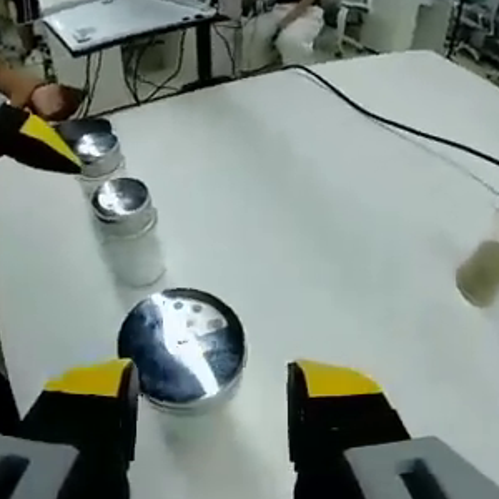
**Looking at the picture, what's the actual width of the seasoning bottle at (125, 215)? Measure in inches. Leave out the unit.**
1.6

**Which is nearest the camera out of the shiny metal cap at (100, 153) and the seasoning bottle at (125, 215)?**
seasoning bottle

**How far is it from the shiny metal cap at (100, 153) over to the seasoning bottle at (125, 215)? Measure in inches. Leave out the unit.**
3.3

